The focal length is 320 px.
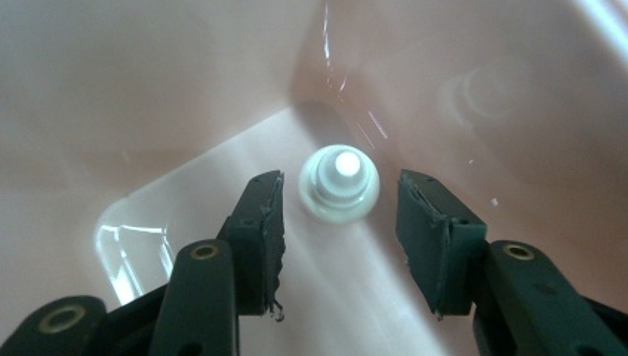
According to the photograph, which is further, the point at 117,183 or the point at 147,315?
the point at 117,183

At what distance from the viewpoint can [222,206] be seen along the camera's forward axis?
0.165m

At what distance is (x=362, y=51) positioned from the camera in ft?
0.478

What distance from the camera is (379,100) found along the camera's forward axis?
15.2cm

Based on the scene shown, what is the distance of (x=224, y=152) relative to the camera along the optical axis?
170mm

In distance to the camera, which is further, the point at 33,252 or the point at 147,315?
the point at 33,252

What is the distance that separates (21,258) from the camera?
0.405ft

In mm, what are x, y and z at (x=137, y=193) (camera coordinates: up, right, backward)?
(-8, -91, -166)

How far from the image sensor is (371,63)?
0.146 meters

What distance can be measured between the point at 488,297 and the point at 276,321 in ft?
0.369

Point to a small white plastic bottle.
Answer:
(339, 183)

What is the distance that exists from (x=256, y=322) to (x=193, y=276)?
108 millimetres

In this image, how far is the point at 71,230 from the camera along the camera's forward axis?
0.154m

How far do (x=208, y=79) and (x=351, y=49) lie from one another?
6.7cm

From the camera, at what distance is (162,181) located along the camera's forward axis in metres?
0.167

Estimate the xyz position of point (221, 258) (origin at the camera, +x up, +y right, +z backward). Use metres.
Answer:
(-0.017, -0.019, -0.066)

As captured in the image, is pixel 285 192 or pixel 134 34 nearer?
pixel 134 34

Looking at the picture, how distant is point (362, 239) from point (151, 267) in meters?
0.106
